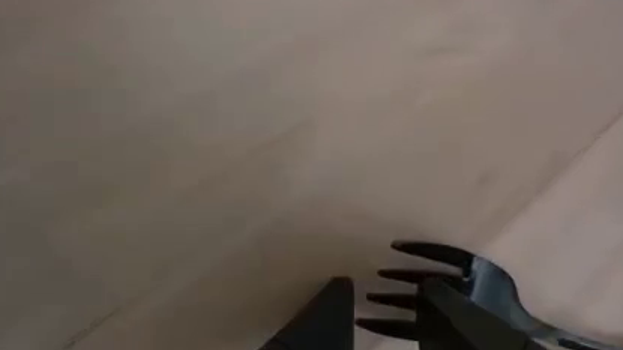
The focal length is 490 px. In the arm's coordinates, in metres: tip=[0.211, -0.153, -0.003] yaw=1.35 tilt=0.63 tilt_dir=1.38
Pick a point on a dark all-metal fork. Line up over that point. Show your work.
Dark all-metal fork: at (493, 293)
Going straight down, the gripper lands at: (364, 288)
Gap right in the picture ≈ 0.045 m
Gap up in the picture ≈ -0.014 m
Picture right, in the arm's axes = (cos(yaw), sin(yaw)) = (cos(1.35), sin(1.35)) = (0.219, 0.976)
Picture up, in the arm's axes = (-sin(yaw), cos(yaw)) = (-0.976, 0.219)
Move = gap right · picture right + gap up · picture up = 0.045 · (0.219, 0.976) + (-0.014) · (-0.976, 0.219) = (0.024, 0.041) m
Goal = tip + move = (0.211, -0.153) + (0.024, 0.041) = (0.235, -0.112) m
Length of the move = √(0.024² + 0.041²) = 0.048 m
Lined up to begin with (within 0.02 m)? 0.048 ≥ 0.02, so no
